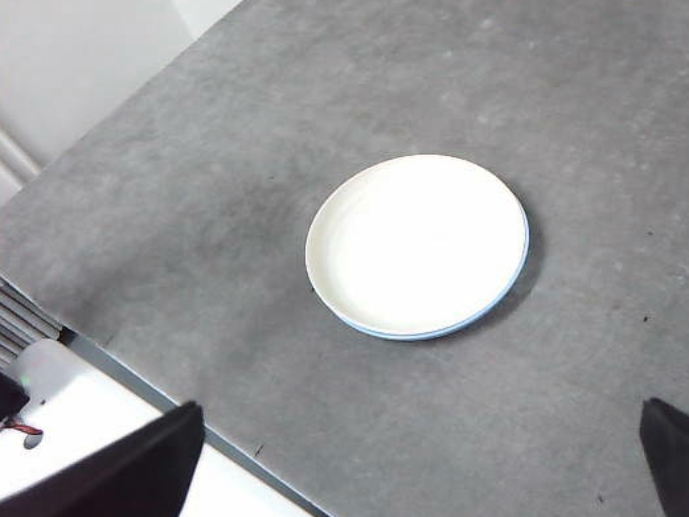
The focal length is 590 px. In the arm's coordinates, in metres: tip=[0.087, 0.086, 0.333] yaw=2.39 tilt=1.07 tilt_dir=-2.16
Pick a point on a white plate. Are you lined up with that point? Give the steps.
White plate: at (418, 243)
Where the gripper would land, going straight down: below the image
Offset right in the image: about -0.087 m
Offset up in the image: about 0.320 m
Image right, in the arm's axes = (cos(yaw), sin(yaw)) = (cos(2.39), sin(2.39)) = (-0.731, 0.683)
Image up, in the arm's axes = (-sin(yaw), cos(yaw)) = (-0.683, -0.731)
Move = offset right * image right + offset up * image up = -0.087 * (-0.731, 0.683) + 0.320 * (-0.683, -0.731) = (-0.155, -0.293) m
Target = tip + move = (0.087, 0.086) + (-0.155, -0.293) = (-0.068, -0.207) m
Distance to move = sqrt((-0.155)^2 + (-0.293)^2) = 0.331 m
Lined up (within 0.02 m)? 0.331 >= 0.02, so no
